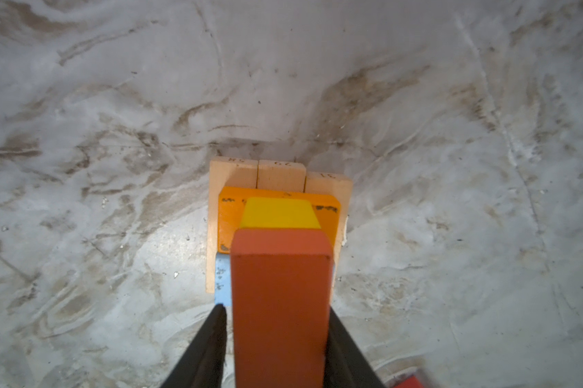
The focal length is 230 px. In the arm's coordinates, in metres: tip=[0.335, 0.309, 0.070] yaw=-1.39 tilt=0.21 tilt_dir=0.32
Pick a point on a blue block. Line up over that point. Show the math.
Blue block: at (223, 279)
Where the gripper would land: (269, 317)
Offset right in the image ≈ -0.024 m
Offset up in the image ≈ 0.000 m
Image right, in the arm's axes = (cos(yaw), sin(yaw)) = (cos(-1.39), sin(-1.39)) = (0.180, -0.984)
Image up, in the arm's axes = (-sin(yaw), cos(yaw)) = (0.984, 0.180)
Move = offset right * image right + offset up * image up = -0.024 * (0.180, -0.984) + 0.000 * (0.984, 0.180) = (-0.004, 0.024) m
New position = tip + move = (0.335, 0.309) + (-0.004, 0.024) = (0.331, 0.333) m
Distance to move = sqrt((-0.004)^2 + 0.024^2) = 0.024 m
Lined up before the move (within 0.02 m)? 0.024 >= 0.02, so no
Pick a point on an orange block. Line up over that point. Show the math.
Orange block: at (229, 216)
Where the gripper would land: (269, 317)
Offset right in the image ≈ -0.020 m
Offset up in the image ≈ 0.032 m
Image right, in the arm's axes = (cos(yaw), sin(yaw)) = (cos(-1.39), sin(-1.39)) = (0.180, -0.984)
Image up, in the arm's axes = (-sin(yaw), cos(yaw)) = (0.984, 0.180)
Move = offset right * image right + offset up * image up = -0.020 * (0.180, -0.984) + 0.032 * (0.984, 0.180) = (0.028, 0.025) m
New position = tip + move = (0.335, 0.309) + (0.028, 0.025) = (0.363, 0.334) m
Distance to move = sqrt(0.028^2 + 0.025^2) = 0.038 m
Lined up before the move (within 0.02 m)? 0.038 >= 0.02, so no
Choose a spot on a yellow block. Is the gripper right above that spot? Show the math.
Yellow block: at (280, 213)
Where the gripper would land: (269, 317)
Offset right in the image ≈ 0.004 m
Offset up in the image ≈ 0.040 m
Image right, in the arm's axes = (cos(yaw), sin(yaw)) = (cos(-1.39), sin(-1.39)) = (0.180, -0.984)
Image up, in the arm's axes = (-sin(yaw), cos(yaw)) = (0.984, 0.180)
Move = offset right * image right + offset up * image up = 0.004 * (0.180, -0.984) + 0.040 * (0.984, 0.180) = (0.040, 0.003) m
New position = tip + move = (0.335, 0.309) + (0.040, 0.003) = (0.375, 0.312) m
Distance to move = sqrt(0.040^2 + 0.003^2) = 0.040 m
Lined up (within 0.02 m)? 0.040 >= 0.02, so no
